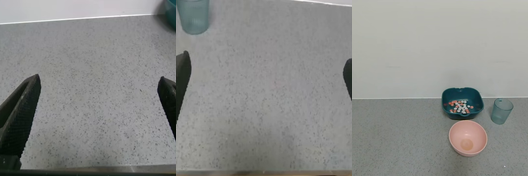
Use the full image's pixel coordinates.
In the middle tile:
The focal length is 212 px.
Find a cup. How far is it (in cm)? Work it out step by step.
Position in the image: (192, 6)
Opposite edges: (177, 8), (209, 8)
Size in the image = 209 - 177 = 32 px
Physical size ≈ 7.4 cm
Distance = focal length · physical size / size in the image = 212 · 7.4 / 32 = 49.0 cm
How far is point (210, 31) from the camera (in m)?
0.585
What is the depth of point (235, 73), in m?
0.504
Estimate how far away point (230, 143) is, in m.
0.397
